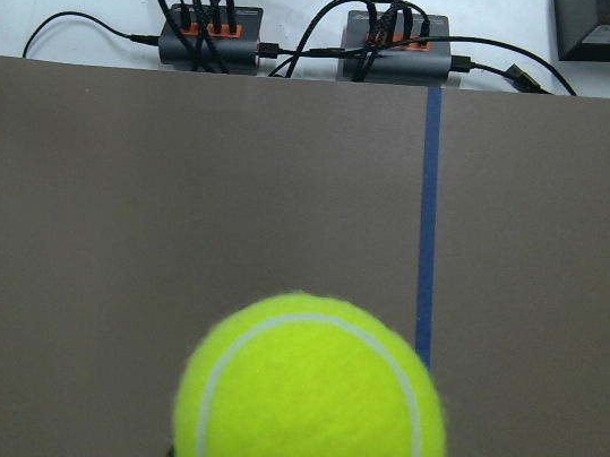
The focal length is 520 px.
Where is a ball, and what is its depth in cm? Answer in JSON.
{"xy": [300, 374], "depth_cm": 12.9}
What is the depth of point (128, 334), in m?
0.38
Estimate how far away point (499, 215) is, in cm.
36.4
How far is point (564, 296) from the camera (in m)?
0.35
